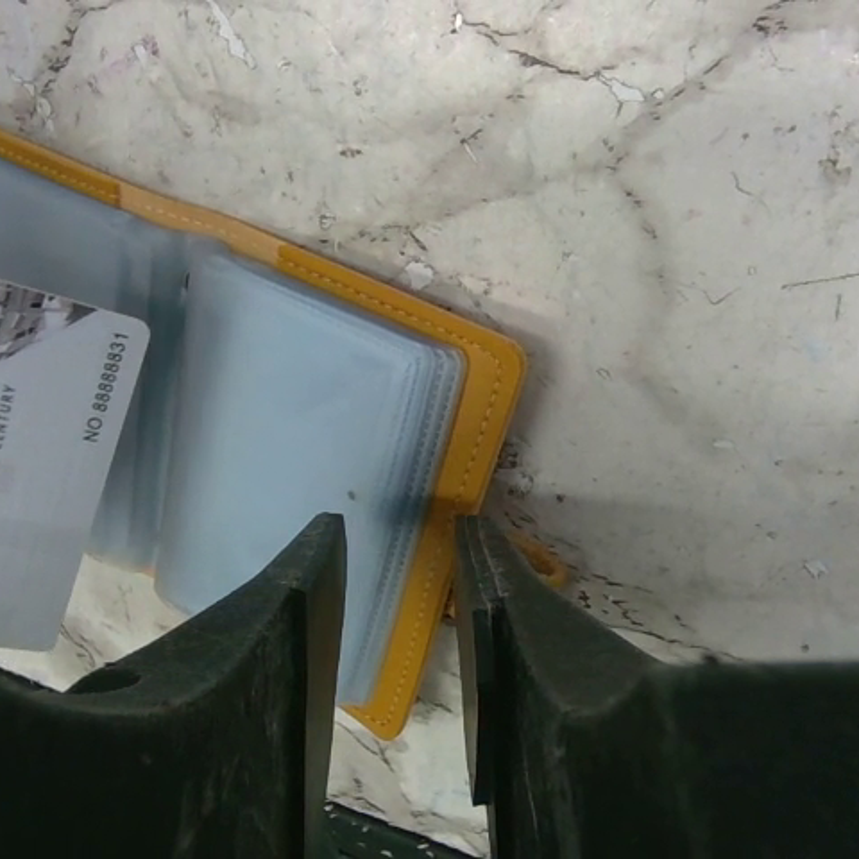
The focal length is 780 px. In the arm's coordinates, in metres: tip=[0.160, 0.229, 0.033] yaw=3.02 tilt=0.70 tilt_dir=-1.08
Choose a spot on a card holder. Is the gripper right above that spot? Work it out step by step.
Card holder: at (54, 228)
Where the gripper would land: (422, 512)
Error right in the image ≈ -0.092 m
Error up in the image ≈ 0.054 m
Image right, in the arm's axes = (cos(yaw), sin(yaw)) = (cos(3.02), sin(3.02)) = (-0.993, 0.121)
Image up, in the arm's axes = (-sin(yaw), cos(yaw)) = (-0.121, -0.993)
Move = error right * image right + error up * image up = -0.092 * (-0.993, 0.121) + 0.054 * (-0.121, -0.993) = (0.085, -0.065) m
Goal = tip + move = (0.160, 0.229) + (0.085, -0.065) = (0.245, 0.164) m
Distance to move = sqrt(0.085^2 + (-0.065)^2) = 0.107 m
Lined up (within 0.02 m)? 0.107 >= 0.02, so no
